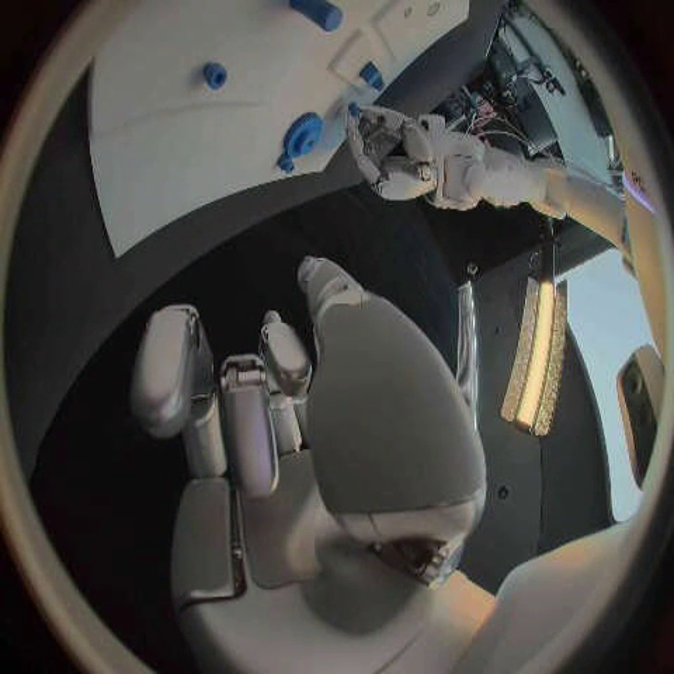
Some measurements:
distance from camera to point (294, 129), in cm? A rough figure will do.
18
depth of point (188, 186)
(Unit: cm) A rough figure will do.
14
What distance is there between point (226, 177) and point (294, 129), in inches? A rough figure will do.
4
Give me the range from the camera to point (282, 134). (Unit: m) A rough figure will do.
0.18
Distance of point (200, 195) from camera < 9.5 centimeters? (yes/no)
no
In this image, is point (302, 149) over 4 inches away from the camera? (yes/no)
yes
